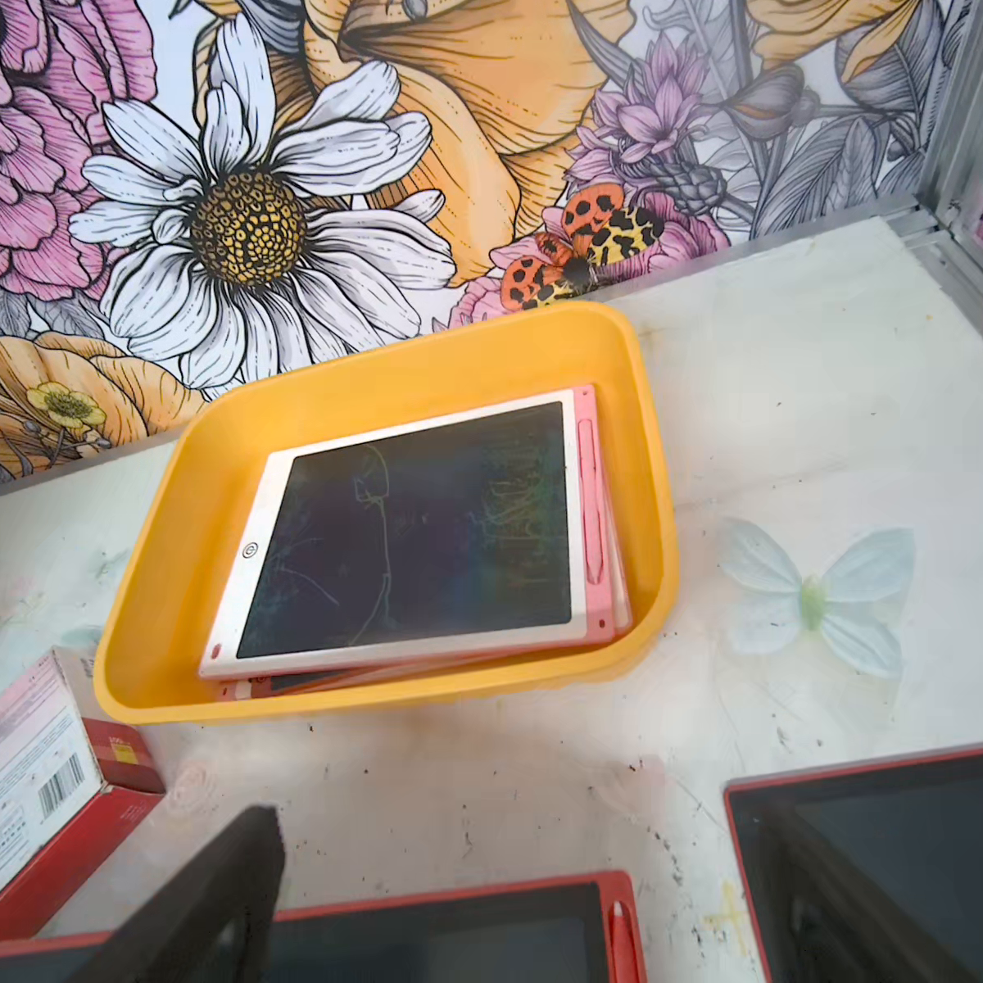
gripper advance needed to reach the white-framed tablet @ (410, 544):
26.9 centimeters
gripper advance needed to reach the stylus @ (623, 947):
5.0 centimeters
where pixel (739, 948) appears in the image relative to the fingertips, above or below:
Below
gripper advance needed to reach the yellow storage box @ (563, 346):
35.2 centimeters
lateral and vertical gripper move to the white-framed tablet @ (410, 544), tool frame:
7.8 centimeters left, 10.0 centimeters down
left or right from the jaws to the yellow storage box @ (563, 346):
Right
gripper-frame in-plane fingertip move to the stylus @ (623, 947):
3.7 centimeters right, 13.1 centimeters down
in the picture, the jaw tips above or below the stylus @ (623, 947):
Above
